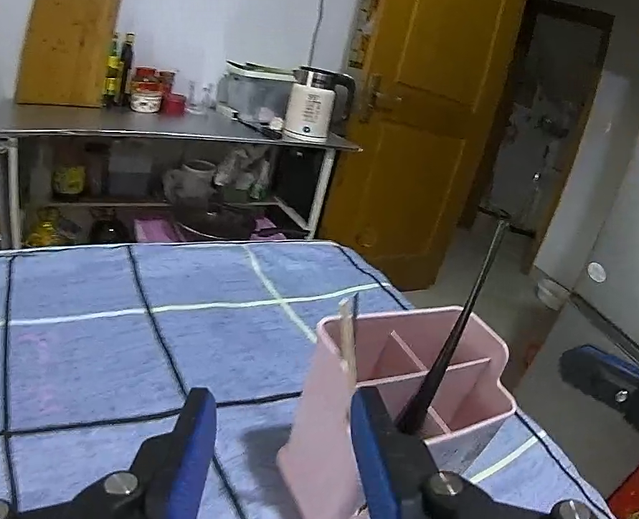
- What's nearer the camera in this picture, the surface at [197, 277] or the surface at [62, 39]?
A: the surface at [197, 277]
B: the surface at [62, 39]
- A
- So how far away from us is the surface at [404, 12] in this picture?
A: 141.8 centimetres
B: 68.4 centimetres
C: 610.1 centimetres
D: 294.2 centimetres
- A
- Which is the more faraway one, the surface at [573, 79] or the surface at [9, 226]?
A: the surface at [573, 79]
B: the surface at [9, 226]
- A
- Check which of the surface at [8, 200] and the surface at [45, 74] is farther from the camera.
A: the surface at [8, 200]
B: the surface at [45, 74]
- B
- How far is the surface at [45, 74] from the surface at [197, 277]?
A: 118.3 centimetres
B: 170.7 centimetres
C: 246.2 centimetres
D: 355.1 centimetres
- A
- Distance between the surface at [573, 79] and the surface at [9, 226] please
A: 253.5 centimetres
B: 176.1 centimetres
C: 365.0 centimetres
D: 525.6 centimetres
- C
